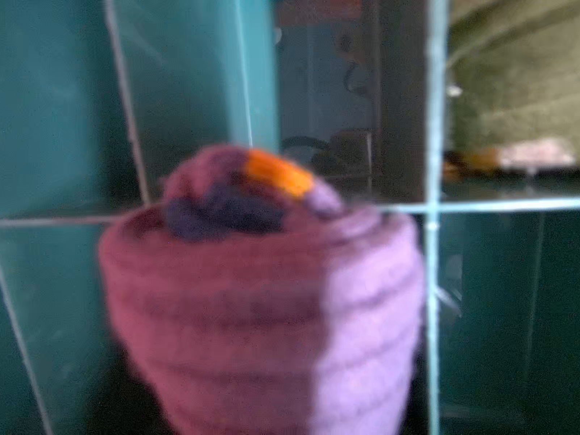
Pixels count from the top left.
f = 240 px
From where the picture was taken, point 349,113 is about 105mm away.
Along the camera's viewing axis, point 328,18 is 98mm out.
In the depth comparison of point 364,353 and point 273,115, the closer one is point 364,353.
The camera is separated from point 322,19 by 99mm.
